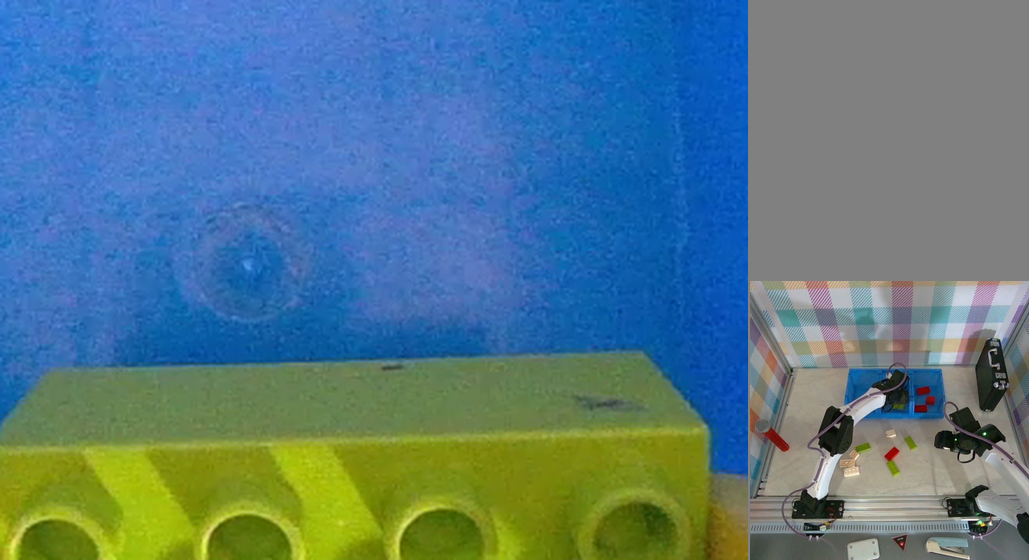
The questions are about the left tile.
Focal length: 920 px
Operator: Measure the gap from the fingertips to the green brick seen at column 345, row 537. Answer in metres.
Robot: About 0.011 m.
